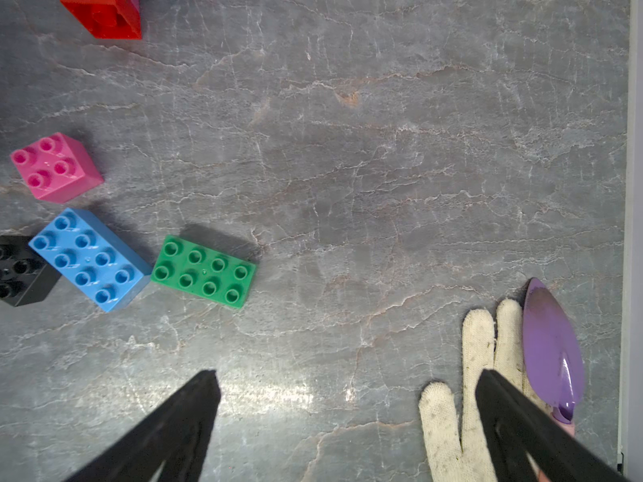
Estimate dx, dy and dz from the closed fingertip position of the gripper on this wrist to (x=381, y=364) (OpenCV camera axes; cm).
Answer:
(4.3, 5.1, 13.5)

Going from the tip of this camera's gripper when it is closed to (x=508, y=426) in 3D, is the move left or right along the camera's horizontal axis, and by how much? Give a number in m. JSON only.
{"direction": "right", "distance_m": 0.048}

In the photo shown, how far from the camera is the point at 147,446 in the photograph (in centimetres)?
7.2

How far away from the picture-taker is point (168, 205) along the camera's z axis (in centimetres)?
21.8

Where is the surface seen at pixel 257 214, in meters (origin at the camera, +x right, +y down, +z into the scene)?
(-0.050, -0.021, 0.224)

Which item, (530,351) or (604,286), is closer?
(530,351)

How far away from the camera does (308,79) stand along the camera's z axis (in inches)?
9.07

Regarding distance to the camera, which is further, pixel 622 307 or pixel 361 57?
pixel 622 307

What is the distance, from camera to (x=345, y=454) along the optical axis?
226 millimetres

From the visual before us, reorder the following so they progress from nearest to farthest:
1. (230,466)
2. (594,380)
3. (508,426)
(508,426), (230,466), (594,380)

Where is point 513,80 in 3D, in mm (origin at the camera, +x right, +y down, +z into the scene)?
(193, -150, 251)

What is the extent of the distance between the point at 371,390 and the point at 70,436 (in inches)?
8.56

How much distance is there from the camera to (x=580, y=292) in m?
0.252

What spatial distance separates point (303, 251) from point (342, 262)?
0.034m

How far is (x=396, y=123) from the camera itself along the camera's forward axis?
9.34 inches

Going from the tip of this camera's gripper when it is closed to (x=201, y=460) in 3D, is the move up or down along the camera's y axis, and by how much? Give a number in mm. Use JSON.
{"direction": "down", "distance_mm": 20}

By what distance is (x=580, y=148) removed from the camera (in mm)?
257

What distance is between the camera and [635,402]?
9.91 inches

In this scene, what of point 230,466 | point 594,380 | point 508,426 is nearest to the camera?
point 508,426

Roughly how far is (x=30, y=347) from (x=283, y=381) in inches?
6.86

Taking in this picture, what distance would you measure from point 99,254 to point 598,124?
0.464m

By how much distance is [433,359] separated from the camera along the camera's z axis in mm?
236

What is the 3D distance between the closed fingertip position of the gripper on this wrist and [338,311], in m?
0.133

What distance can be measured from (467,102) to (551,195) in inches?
4.89

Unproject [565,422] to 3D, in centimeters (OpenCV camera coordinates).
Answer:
(21.2, 14.7, 21.9)

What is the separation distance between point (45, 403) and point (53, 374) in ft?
0.058

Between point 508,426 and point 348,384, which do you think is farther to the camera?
point 348,384
